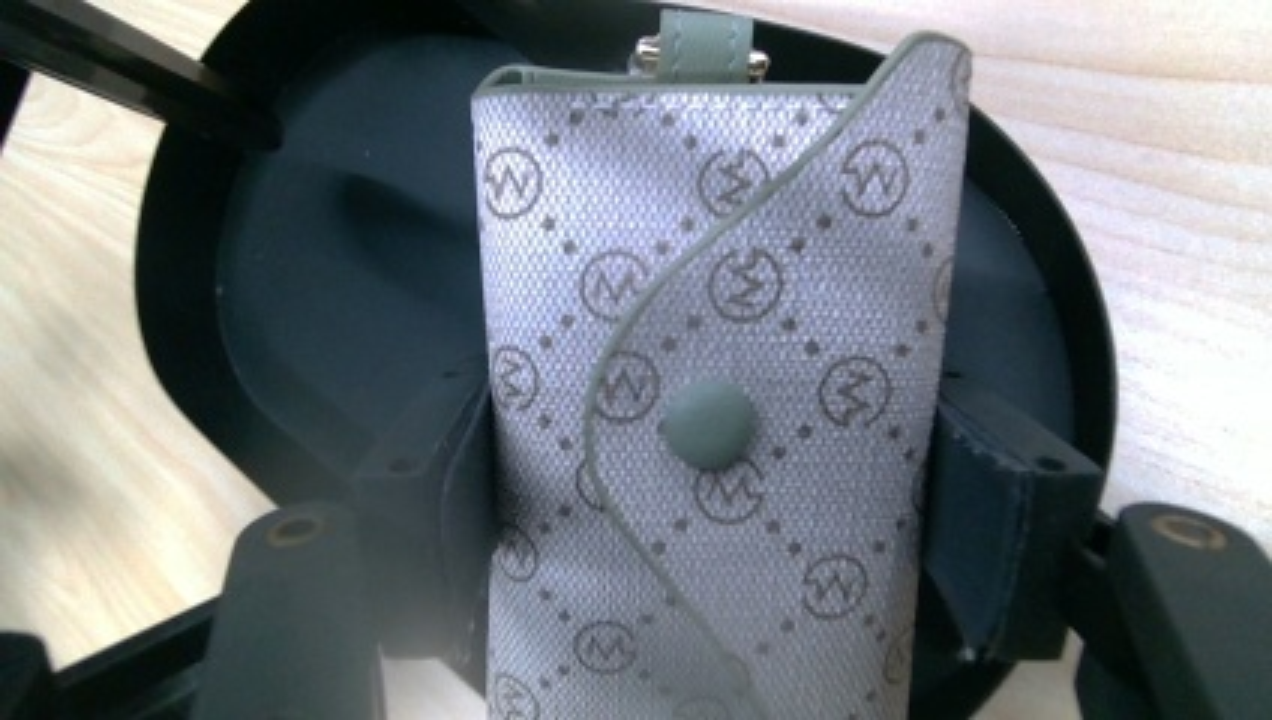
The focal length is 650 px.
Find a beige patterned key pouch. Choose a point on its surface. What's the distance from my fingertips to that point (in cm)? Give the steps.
Where the fingertips would meet: pixel (686, 397), depth ≈ 11.2 cm
Beige patterned key pouch: pixel (721, 214), depth ≈ 7.1 cm
Forward = object depth - fingertip depth = 7.1 - 11.2 = -4.1 cm
Right of the fingertips ≈ 0.1 cm
Down from the fingertips ≈ -2.2 cm
Straight-line distance = √(forward² + right² + down²) = √((-4.1)² + 0.1² + (-2.2)²) = 4.7 cm
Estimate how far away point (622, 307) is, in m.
0.074
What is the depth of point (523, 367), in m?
0.077
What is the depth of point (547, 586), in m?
0.082
